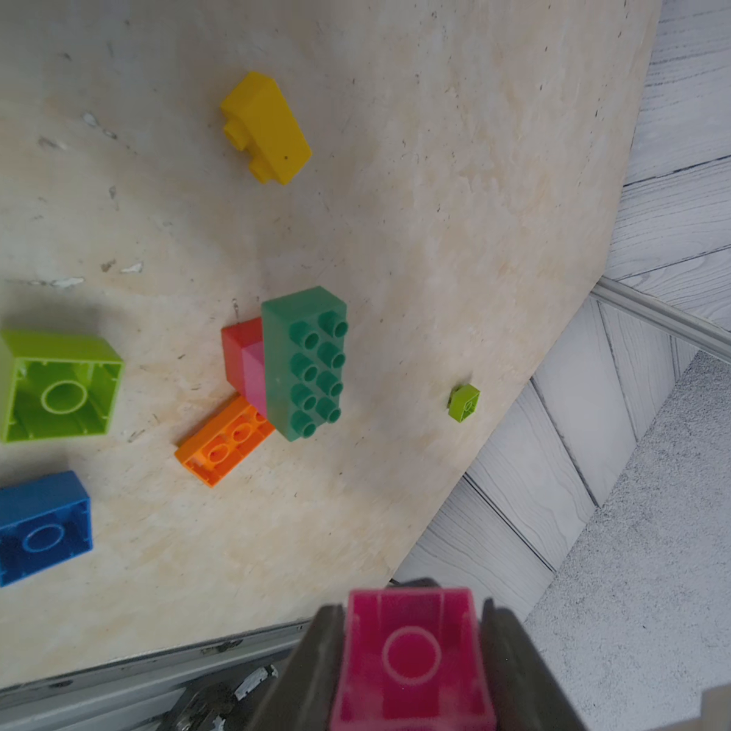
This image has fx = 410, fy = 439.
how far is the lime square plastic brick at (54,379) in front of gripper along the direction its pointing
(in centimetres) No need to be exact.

7

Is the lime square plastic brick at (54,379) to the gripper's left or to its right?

left

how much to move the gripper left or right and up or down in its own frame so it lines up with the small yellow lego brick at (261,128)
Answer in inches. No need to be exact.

left 2, up 4

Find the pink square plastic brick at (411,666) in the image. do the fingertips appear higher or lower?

higher

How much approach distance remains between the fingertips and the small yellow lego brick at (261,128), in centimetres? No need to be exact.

12

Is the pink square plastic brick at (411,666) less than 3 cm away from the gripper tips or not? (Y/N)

Y

